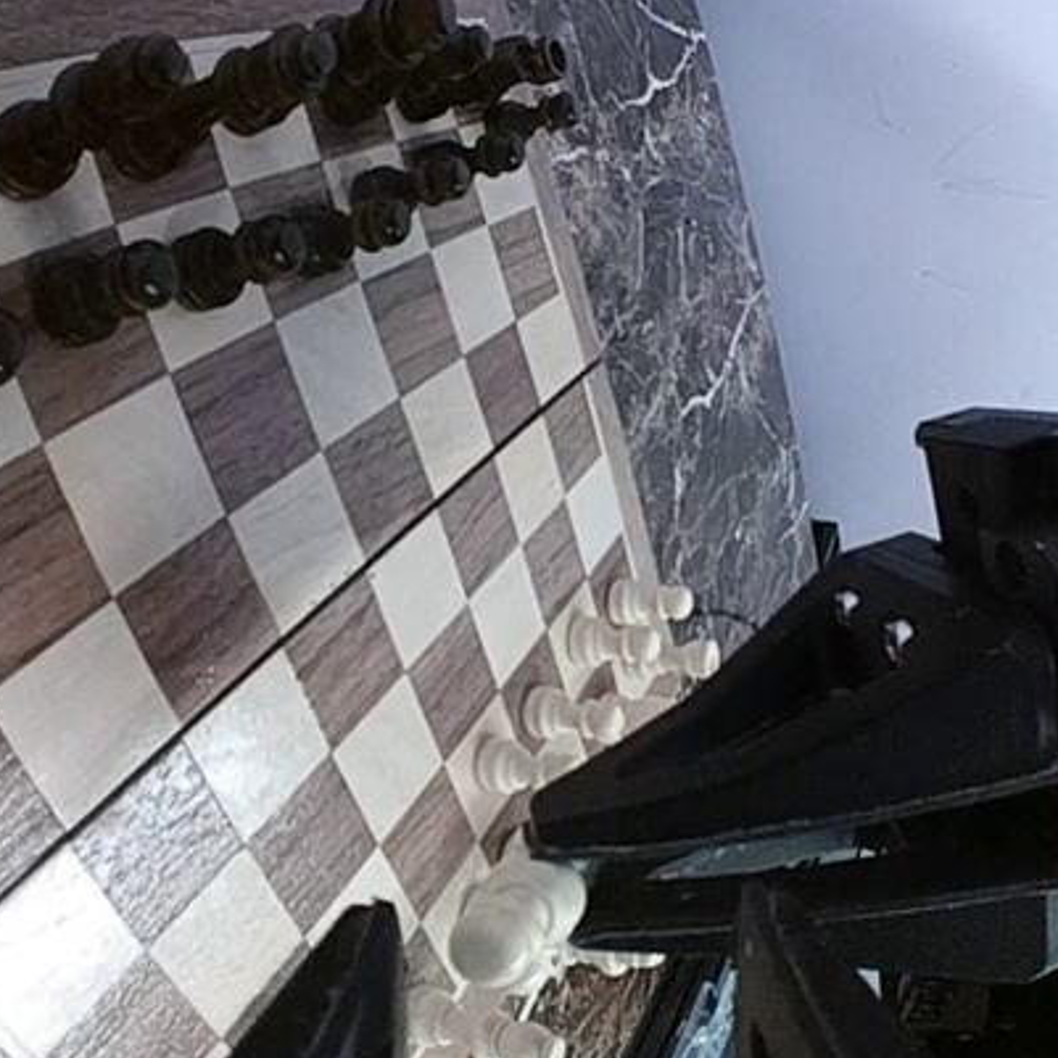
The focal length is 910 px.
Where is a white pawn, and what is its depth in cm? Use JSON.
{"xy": [634, 602], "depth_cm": 30.5}
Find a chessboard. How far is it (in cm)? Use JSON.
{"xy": [130, 687], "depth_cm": 14.5}
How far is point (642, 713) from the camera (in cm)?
29.9
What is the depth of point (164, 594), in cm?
15.4
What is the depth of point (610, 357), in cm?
38.2
